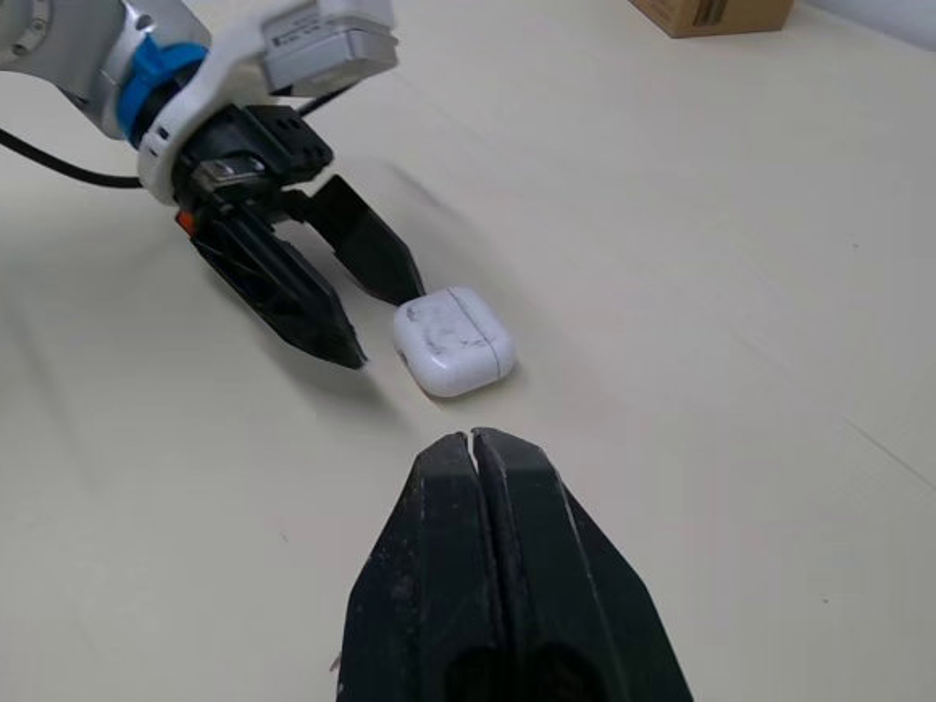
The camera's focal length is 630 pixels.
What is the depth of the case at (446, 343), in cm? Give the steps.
True size ≈ 4.4 cm
Opposite edges: (404, 361), (500, 322)
Apparent size = √((500 - 404)² + (361 - 322)²) = 104 px
Depth = focal length × true size / apparent size = 630 × 4.4 / 104 = 26.7 cm
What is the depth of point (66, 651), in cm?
19.0
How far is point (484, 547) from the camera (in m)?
0.067
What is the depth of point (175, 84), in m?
0.241
